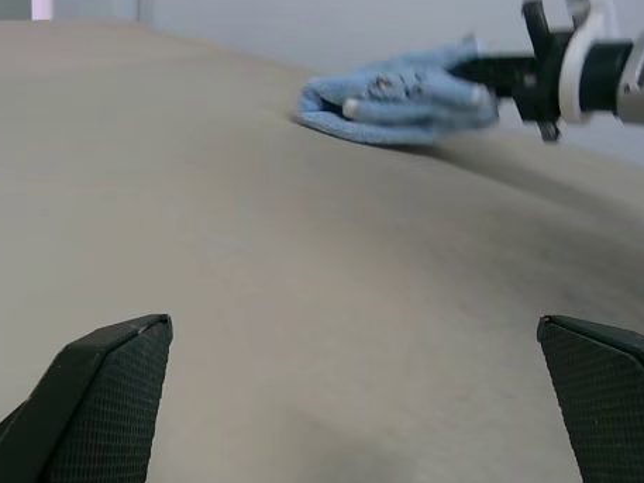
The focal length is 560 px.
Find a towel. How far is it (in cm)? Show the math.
Location: (405, 99)
Edge pixels: (310, 127), (471, 84)
Size in pixels = √((471 − 310)² + (127 − 84)²) = 167 px
Real size ≈ 13.3 cm
Distance from the camera = focal length × real size ÷ size in pixels = 560 × 13.3 ÷ 167 = 44.6 cm
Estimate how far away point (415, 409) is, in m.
0.184
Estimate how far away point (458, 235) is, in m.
0.330
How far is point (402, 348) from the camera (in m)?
0.212
